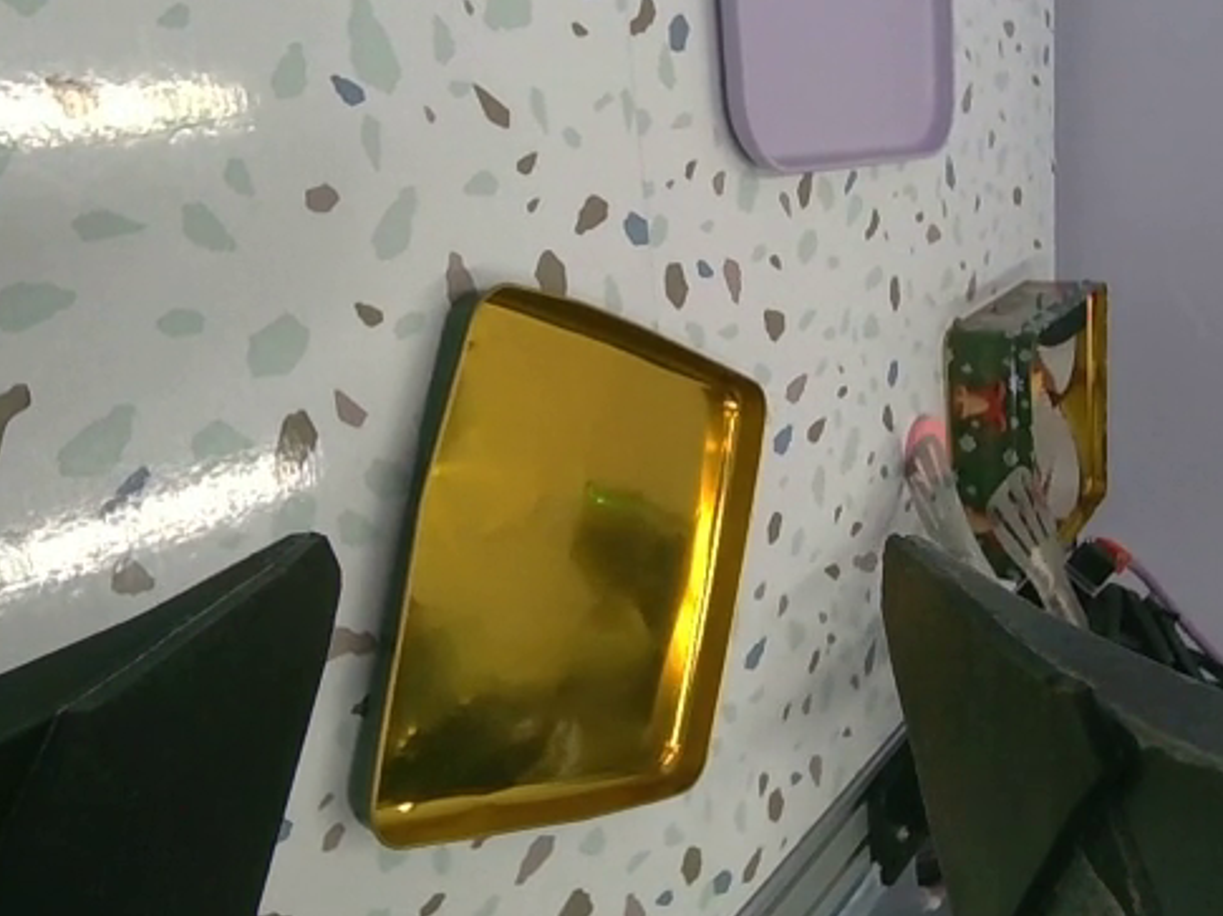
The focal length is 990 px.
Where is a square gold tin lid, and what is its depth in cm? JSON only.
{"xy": [583, 495], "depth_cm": 36.2}
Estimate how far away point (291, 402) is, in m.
0.27
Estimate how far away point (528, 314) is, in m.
0.33
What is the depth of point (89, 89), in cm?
22.2
